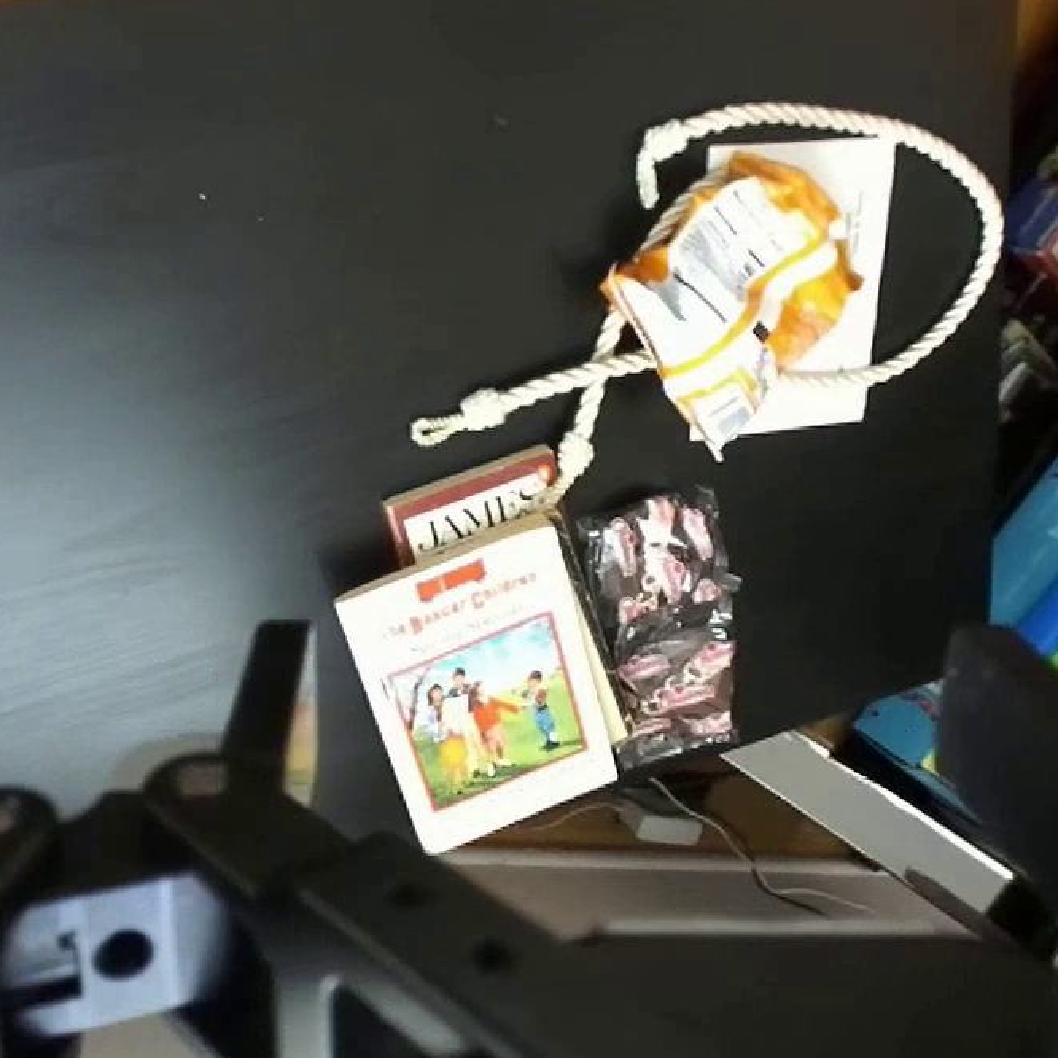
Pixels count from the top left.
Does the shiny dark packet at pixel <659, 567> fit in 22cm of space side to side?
yes
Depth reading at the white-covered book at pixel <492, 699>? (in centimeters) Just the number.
71.2
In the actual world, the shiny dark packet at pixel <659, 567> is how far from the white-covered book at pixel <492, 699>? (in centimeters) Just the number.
13.7
